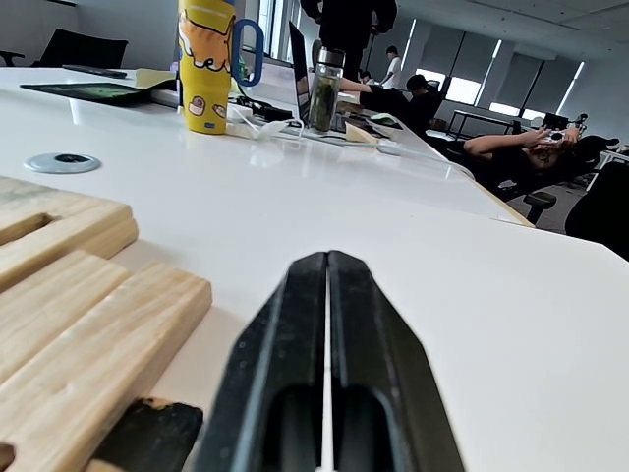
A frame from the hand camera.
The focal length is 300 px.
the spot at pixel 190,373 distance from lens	12.7 centimetres.
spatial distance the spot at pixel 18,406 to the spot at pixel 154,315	4.8 centimetres.
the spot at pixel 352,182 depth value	43.2 centimetres.
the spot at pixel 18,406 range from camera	8.5 centimetres.
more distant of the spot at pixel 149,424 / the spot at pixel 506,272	The spot at pixel 506,272.
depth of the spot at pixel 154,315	12.5 centimetres.
